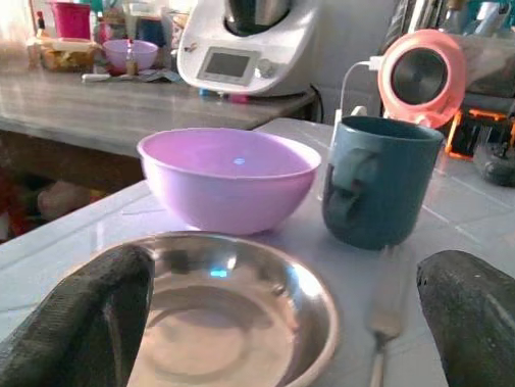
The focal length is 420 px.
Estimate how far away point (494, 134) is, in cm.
59.5
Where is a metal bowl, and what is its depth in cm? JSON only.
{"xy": [243, 331], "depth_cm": 23.0}
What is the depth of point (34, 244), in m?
0.300
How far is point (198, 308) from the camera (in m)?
0.242
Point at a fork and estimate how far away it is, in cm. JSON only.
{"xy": [385, 322], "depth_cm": 25.1}
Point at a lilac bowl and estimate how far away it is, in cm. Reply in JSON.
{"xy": [228, 181], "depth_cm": 27.3}
